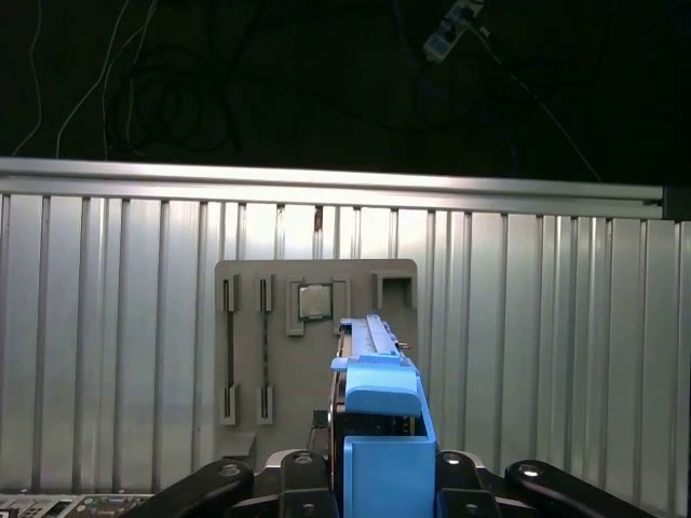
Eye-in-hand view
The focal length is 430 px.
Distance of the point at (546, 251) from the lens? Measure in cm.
approx. 46.4 centimeters

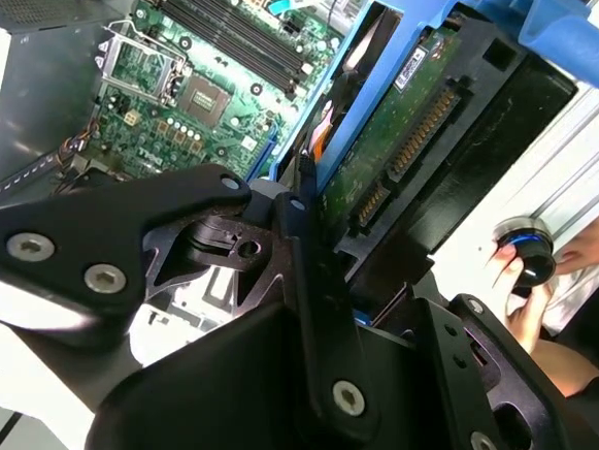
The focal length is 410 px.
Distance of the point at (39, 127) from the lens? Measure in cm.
approx. 33.7 centimeters

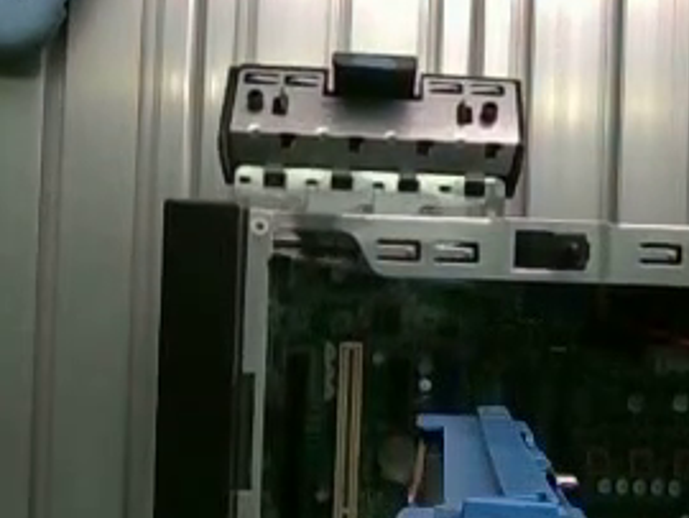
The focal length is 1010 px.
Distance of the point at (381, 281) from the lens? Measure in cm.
approx. 42.0 centimeters

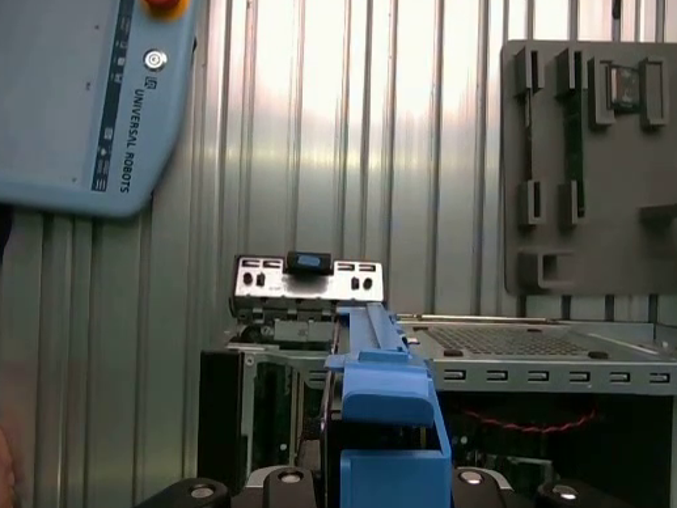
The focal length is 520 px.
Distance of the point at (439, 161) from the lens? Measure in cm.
approx. 43.8 centimeters

